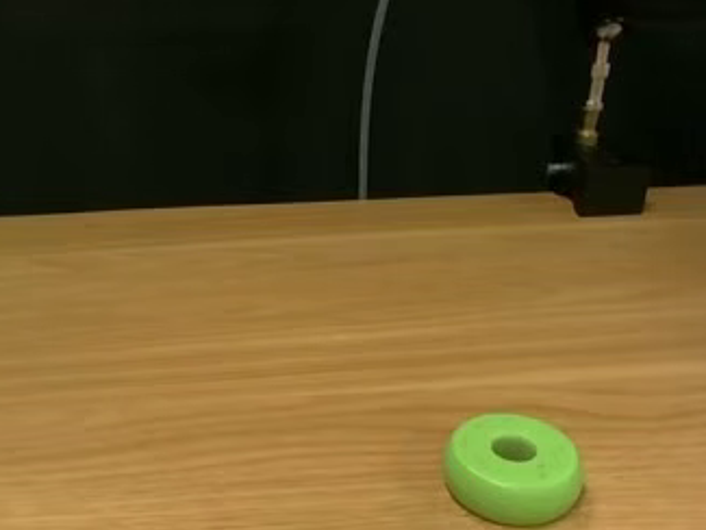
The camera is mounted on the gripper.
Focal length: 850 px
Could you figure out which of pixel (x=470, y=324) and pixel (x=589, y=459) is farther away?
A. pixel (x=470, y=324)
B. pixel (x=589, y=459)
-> A
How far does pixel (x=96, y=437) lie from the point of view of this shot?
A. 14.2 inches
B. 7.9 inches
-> A
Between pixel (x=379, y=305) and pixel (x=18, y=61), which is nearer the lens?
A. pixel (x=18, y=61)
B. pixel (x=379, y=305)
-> B
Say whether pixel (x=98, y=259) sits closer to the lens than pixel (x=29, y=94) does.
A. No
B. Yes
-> B
